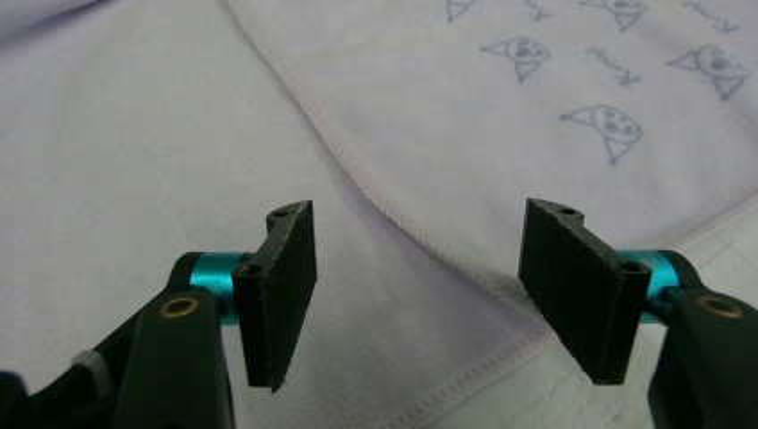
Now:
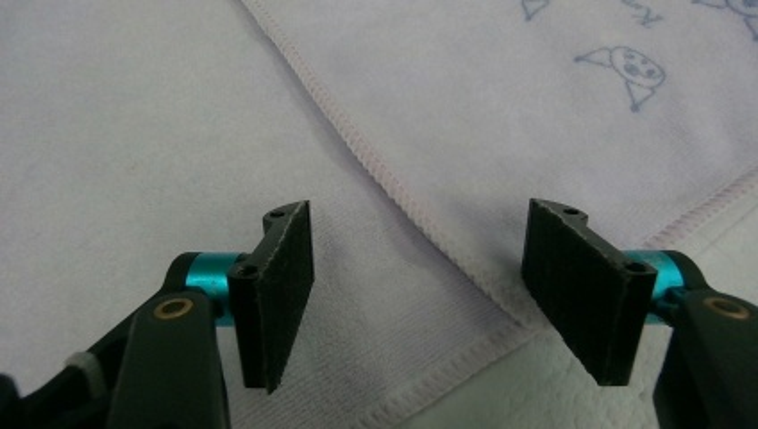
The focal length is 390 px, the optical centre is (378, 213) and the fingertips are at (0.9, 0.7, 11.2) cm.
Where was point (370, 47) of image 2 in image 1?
[382, 106]
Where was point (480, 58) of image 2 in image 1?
[477, 116]
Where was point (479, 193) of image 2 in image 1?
[476, 238]
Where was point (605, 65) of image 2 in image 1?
[587, 123]
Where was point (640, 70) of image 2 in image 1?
[619, 127]
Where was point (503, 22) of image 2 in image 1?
[498, 83]
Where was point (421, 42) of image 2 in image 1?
[426, 102]
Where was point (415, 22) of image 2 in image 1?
[421, 84]
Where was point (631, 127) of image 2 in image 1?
[609, 179]
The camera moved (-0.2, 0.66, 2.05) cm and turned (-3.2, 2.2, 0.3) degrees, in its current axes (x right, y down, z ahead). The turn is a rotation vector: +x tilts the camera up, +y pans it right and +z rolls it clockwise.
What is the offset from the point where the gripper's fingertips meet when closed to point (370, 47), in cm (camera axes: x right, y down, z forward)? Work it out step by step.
Match in image 1: (382, 106)
Lens distortion: small
With the camera's turn undone = (382, 106) rotated by (3.2, -2.2, -0.3) degrees = (366, 82)
Parallax in y = 82 − 47 = 35 px
Pixels from centre = 82 − 213 = -131 px
Depth = (focal length × move down − pixels from centre × move ahead) ÷ parallax = (390 × 0.66 − (-131) × 2.05) ÷ 35 = (257.4 − (-268.55)) ÷ 35 = 525.95 ÷ 35 = 15.0 cm
Right of the camera = (x − centre x) × depth ÷ focal length = (370 − 378) × 15.0 ÷ 390 = -0.3 cm
Down from the camera = (y − centre y) × depth ÷ focal length = (47 − 213) × 15.0 ÷ 390 = -6.4 cm
From the fingertips = (right, down, depth) − fingertips = (-0.3, -6.4, 15.0) − (0.9, 0.7, 11.2) = (-1.2, -7.1, 3.8) cm
Between the fingers? no
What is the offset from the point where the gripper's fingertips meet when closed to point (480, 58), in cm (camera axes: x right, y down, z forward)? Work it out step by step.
Match in image 1: (477, 116)
Lens distortion: small
With the camera's turn undone = (477, 116) rotated by (3.2, -2.2, -0.3) degrees = (462, 93)
Parallax in y = 93 − 58 = 35 px
Pixels from centre = 93 − 213 = -120 px
Depth = (focal length × move down − pixels from centre × move ahead) ÷ parallax = (390 × 0.66 − (-120) × 2.05) ÷ 35 = (257.4 − (-246)) ÷ 35 = 503.4 ÷ 35 = 14.4 cm
Right of the camera = (x − centre x) × depth ÷ focal length = (480 − 378) × 14.4 ÷ 390 = 3.8 cm
Down from the camera = (y − centre y) × depth ÷ focal length = (58 − 213) × 14.4 ÷ 390 = -5.7 cm
From the fingertips = (right, down, depth) − fingertips = (3.8, -5.7, 14.4) − (0.9, 0.7, 11.2) = (2.9, -6.4, 3.2) cm
Between the fingers? no
